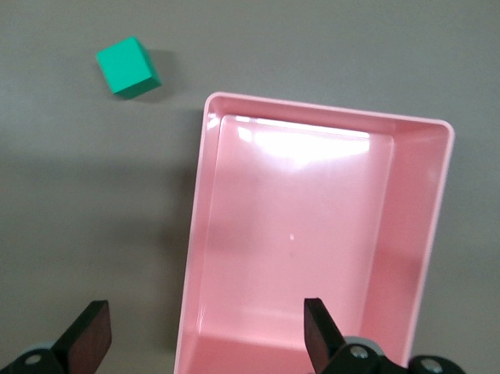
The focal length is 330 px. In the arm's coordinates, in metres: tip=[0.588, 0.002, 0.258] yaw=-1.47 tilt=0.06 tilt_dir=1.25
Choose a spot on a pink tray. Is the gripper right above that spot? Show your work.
Pink tray: pixel (318, 197)
Going straight down, the gripper lands at: (229, 210)
Gap right in the picture ≈ 0.114 m
Gap up in the picture ≈ 0.018 m
Picture right, in the arm's axes = (cos(yaw), sin(yaw)) = (cos(-1.47), sin(-1.47)) = (0.101, -0.995)
Picture up, in the arm's axes = (-sin(yaw), cos(yaw)) = (0.995, 0.101)
Move = gap right · picture right + gap up · picture up = 0.114 · (0.101, -0.995) + 0.018 · (0.995, 0.101) = (0.029, -0.112) m
Target = tip + move = (0.588, 0.002) + (0.029, -0.112) = (0.617, -0.110) m
Length of the move = √(0.029² + (-0.112)²) = 0.116 m
Lined up (within 0.02 m)? 0.116 ≥ 0.02, so no
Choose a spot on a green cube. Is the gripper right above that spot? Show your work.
Green cube: pixel (125, 62)
Going straight down, the gripper lands at: (229, 210)
Gap right in the picture ≈ -0.111 m
Gap up in the picture ≈ 0.176 m
Picture right, in the arm's axes = (cos(yaw), sin(yaw)) = (cos(-1.47), sin(-1.47)) = (0.101, -0.995)
Picture up, in the arm's axes = (-sin(yaw), cos(yaw)) = (0.995, 0.101)
Move = gap right · picture right + gap up · picture up = -0.111 · (0.101, -0.995) + 0.176 · (0.995, 0.101) = (0.164, 0.128) m
Target = tip + move = (0.588, 0.002) + (0.164, 0.128) = (0.752, 0.130) m
Length of the move = √(0.164² + 0.128²) = 0.208 m
Lined up (within 0.02 m)? 0.208 ≥ 0.02, so no
